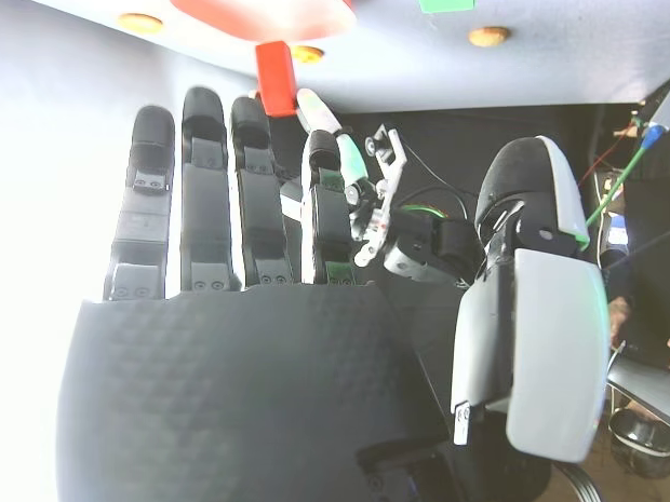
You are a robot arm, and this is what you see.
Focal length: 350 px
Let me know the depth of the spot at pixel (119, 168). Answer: Roughly 0.476m
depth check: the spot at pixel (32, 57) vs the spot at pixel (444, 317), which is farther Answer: The spot at pixel (444, 317)
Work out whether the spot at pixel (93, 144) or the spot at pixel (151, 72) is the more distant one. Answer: The spot at pixel (151, 72)
